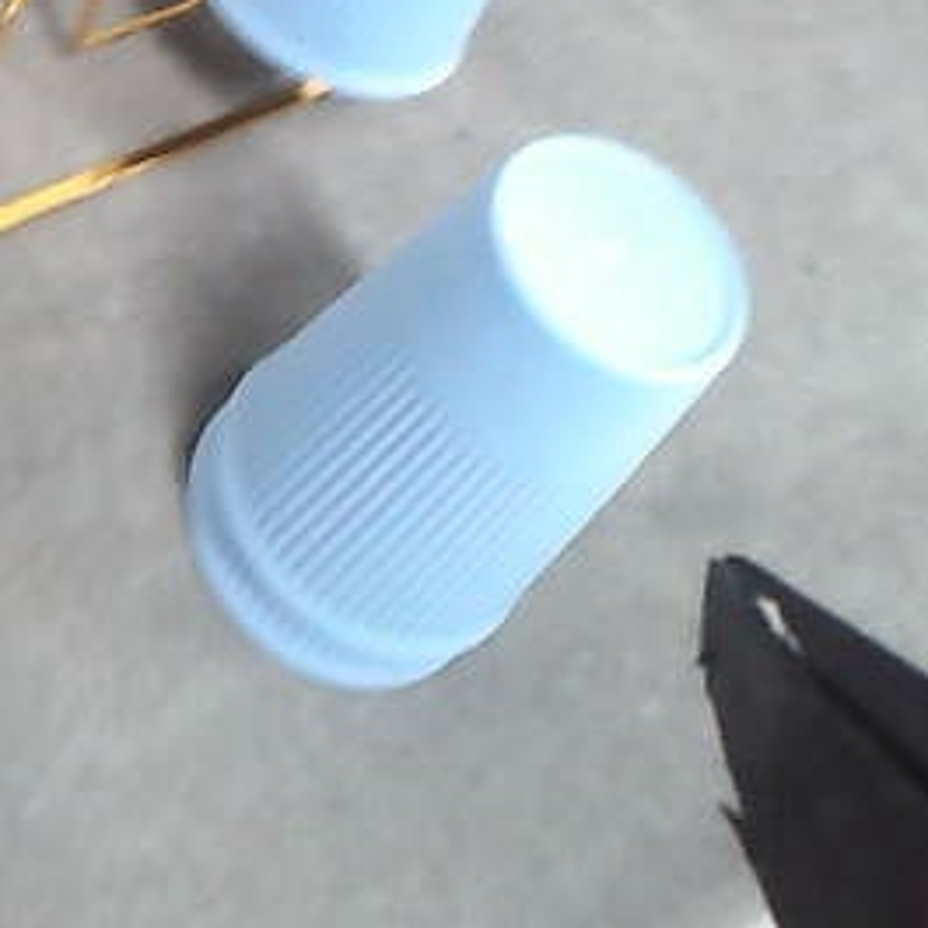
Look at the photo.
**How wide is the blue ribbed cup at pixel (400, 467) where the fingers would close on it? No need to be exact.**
67 mm

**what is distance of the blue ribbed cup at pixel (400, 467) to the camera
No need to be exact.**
321 mm

